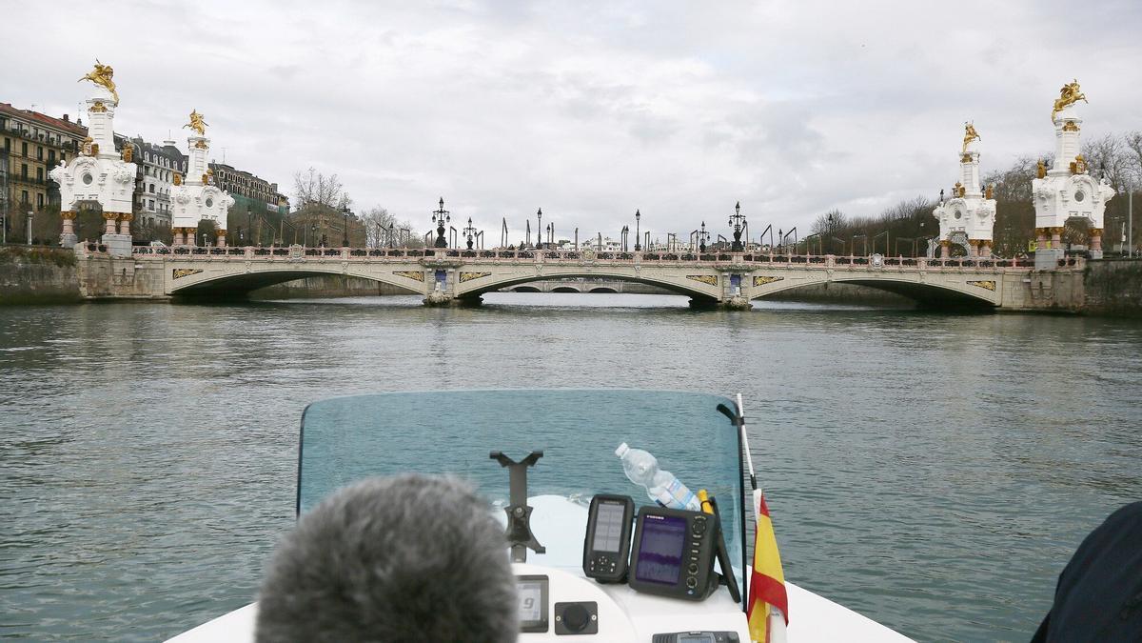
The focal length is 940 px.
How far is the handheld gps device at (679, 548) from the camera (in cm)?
274.4
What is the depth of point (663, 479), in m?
2.941
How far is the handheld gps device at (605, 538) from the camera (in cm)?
281.4
